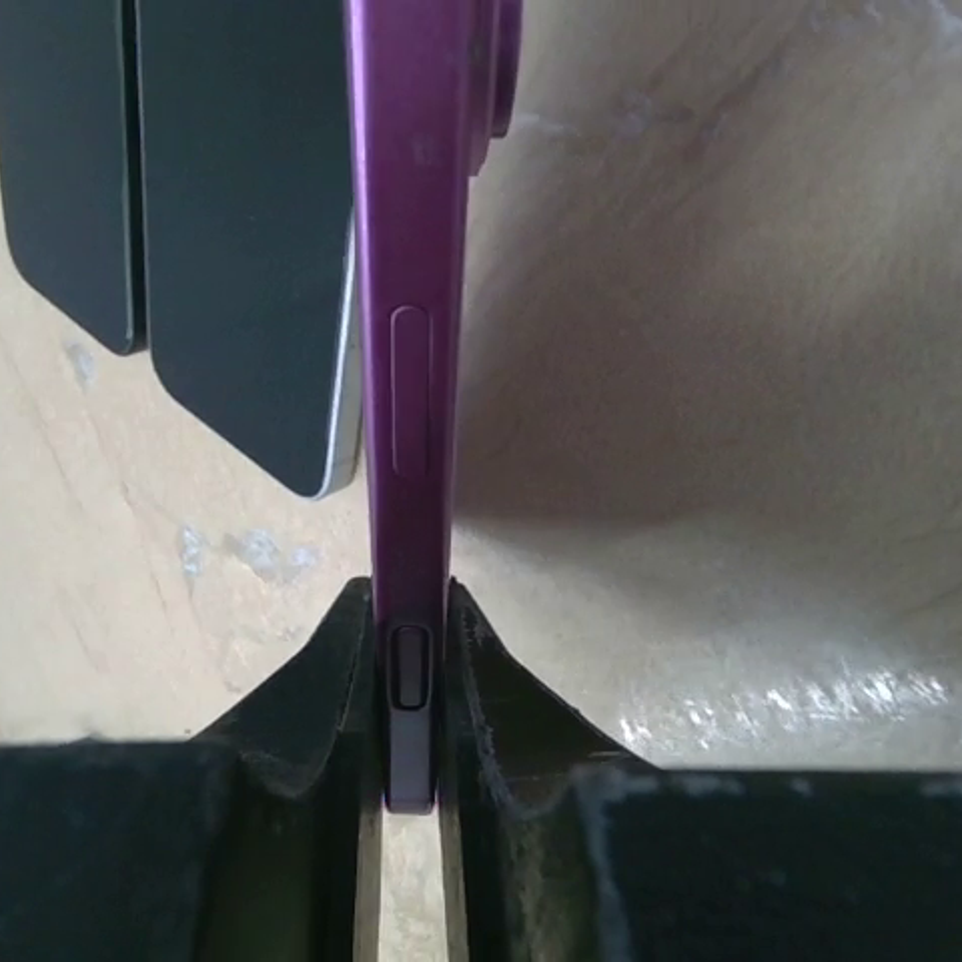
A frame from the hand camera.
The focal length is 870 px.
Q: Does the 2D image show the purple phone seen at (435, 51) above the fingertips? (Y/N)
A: Y
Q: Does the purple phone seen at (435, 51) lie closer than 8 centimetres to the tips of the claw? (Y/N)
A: N
